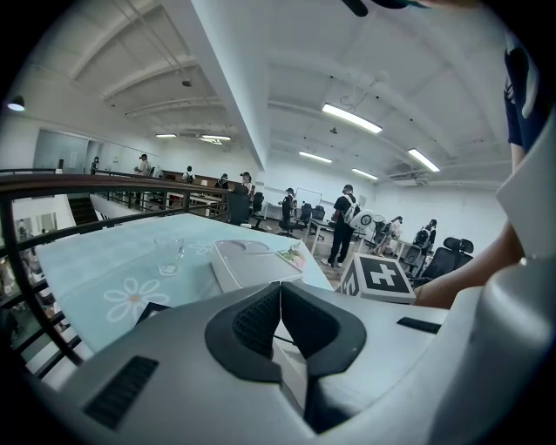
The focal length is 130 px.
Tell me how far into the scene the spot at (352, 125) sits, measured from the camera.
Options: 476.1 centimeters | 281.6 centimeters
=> 281.6 centimeters
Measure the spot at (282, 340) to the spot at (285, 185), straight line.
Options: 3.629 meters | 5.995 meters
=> 5.995 meters
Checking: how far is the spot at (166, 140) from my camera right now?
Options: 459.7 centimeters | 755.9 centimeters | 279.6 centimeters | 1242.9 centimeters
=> 459.7 centimeters
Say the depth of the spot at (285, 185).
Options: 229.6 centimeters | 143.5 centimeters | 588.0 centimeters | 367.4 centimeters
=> 588.0 centimeters
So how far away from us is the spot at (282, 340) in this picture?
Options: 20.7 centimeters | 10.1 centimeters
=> 20.7 centimeters
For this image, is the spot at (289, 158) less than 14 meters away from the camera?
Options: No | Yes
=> Yes
